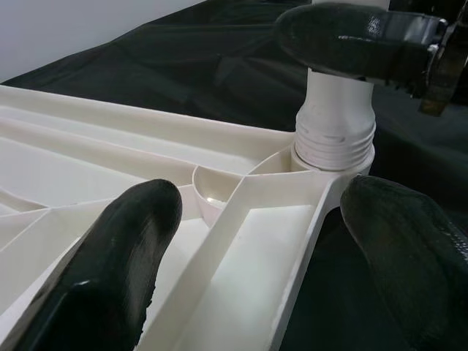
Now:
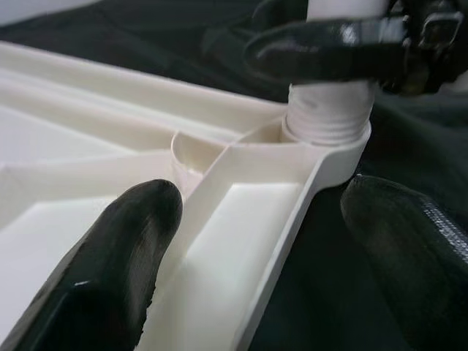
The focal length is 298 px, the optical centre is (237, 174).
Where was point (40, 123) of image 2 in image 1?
[74, 160]
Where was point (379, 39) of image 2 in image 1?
moved
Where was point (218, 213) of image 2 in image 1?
[238, 238]
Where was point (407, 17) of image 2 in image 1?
moved
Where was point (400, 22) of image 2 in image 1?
moved
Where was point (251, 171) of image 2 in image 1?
[267, 196]
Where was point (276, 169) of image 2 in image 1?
[289, 193]
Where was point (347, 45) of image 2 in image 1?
moved
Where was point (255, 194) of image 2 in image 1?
[271, 218]
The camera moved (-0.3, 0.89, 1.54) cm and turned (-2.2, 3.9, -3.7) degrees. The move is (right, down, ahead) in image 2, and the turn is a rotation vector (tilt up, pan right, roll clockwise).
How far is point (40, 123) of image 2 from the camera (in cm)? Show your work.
Same point in image 1: (74, 160)
Lens distortion: small
Corrected for the turn = (74, 160) rotated by (2.2, -3.9, 3.7) degrees = (48, 136)
Disparity in y = 136 - 123 = 13 px
Pixels from centre = 136 - 174 = -38 px
Depth = (focal length × move down - pixels from centre × move ahead) / disparity = (298 × 0.89 - (-38) × 1.54) / 13 = (265.22 - (-58.52)) / 13 = 323.74 / 13 = 24.9 cm
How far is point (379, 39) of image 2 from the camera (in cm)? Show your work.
Same point in image 1: it moved, so can't triangulate
Depth by eye ≈ 11.1 cm
